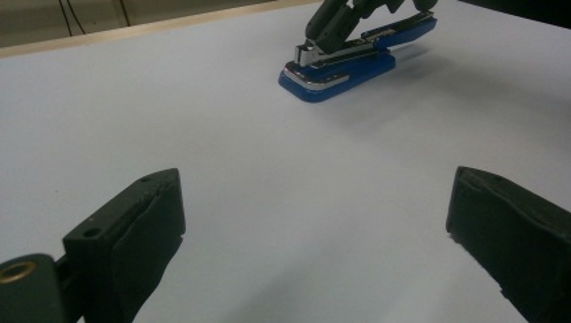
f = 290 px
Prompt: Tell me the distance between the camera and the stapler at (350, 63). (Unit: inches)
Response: 11.5

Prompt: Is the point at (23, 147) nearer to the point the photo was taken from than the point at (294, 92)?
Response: yes

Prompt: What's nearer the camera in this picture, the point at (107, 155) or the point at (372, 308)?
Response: point at (372, 308)

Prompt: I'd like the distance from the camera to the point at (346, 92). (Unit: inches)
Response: 11.2

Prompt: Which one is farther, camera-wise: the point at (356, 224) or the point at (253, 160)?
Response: point at (253, 160)

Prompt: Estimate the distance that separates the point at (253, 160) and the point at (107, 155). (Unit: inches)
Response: 4.1

